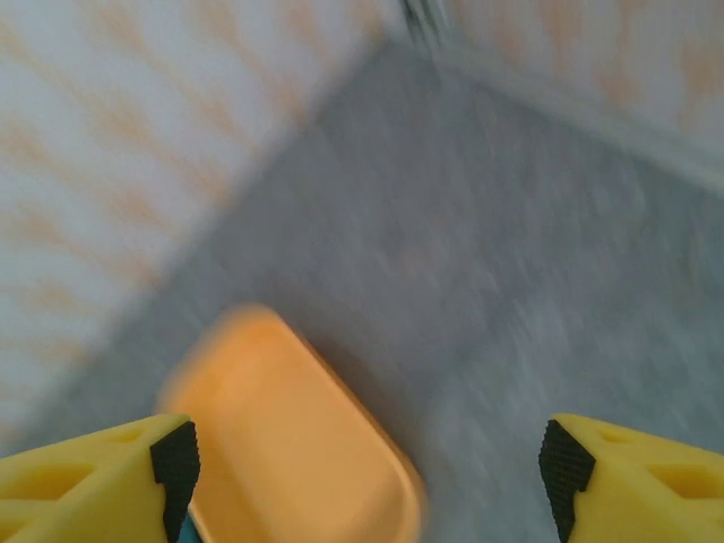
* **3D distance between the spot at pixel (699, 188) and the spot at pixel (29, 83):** 569mm
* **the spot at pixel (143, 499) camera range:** 72mm
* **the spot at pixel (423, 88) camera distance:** 503mm
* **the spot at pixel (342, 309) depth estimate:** 449mm
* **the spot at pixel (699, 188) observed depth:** 352mm
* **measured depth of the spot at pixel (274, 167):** 558mm
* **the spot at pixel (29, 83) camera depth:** 380mm
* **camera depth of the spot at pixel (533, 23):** 451mm
